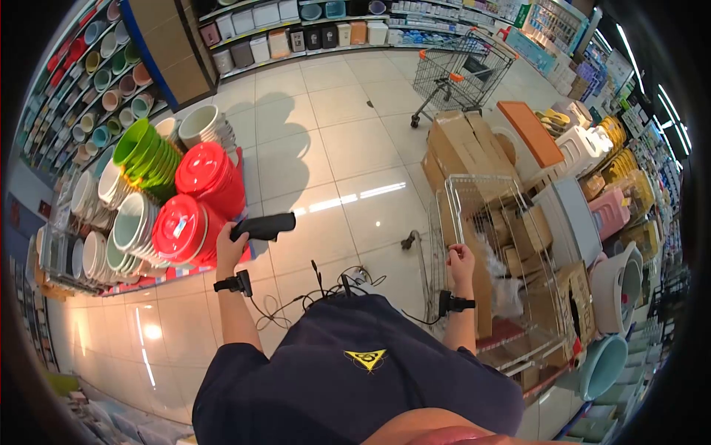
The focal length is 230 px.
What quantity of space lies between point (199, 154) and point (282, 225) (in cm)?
82.0

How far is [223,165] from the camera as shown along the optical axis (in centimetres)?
106.3

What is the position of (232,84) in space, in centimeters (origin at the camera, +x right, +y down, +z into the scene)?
(-152.8, -165.2, 230.9)

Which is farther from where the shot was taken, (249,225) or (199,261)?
(199,261)

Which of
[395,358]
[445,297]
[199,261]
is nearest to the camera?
[395,358]

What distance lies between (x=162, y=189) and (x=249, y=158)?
914 millimetres

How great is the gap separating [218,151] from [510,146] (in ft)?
6.129

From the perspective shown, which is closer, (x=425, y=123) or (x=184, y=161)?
(x=184, y=161)

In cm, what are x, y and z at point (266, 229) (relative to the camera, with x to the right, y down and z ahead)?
(-22.6, 4.7, 58.2)

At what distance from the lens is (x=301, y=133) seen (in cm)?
193.4

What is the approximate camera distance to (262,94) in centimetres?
217.6

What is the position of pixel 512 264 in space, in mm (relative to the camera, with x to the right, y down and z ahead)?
(997, 319, 1124)

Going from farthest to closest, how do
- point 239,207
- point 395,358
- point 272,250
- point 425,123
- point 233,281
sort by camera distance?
point 425,123 > point 272,250 > point 239,207 > point 233,281 > point 395,358

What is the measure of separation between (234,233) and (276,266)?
1.008 m

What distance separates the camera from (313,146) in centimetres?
188.0

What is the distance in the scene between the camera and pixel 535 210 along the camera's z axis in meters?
1.204

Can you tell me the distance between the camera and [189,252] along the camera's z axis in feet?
2.780

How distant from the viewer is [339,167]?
6.420ft

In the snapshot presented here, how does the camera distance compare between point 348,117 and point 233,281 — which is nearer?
point 233,281

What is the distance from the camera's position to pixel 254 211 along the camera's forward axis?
1579 mm

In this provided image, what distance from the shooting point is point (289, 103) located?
208.2 cm

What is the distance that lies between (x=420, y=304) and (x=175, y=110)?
3.374 metres

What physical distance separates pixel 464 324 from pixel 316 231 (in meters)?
1.243
